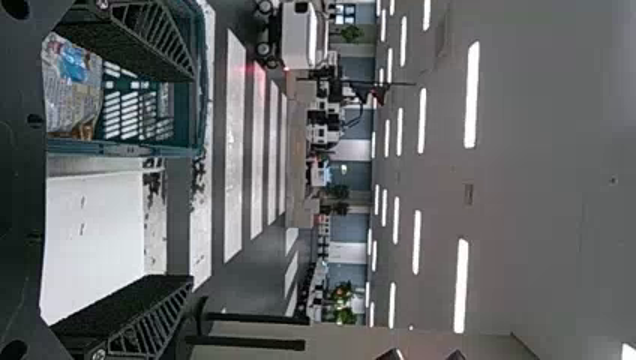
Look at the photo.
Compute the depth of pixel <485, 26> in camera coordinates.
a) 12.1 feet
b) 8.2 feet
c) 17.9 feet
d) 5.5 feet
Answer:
a
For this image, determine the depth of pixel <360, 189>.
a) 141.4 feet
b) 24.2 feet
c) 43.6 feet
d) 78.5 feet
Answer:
c
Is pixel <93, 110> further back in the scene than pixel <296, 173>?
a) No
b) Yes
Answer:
a
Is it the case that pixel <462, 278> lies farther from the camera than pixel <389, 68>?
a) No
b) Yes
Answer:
a
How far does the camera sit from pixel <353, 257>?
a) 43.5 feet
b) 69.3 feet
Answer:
a
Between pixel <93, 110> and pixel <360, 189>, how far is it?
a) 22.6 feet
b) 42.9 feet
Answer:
b
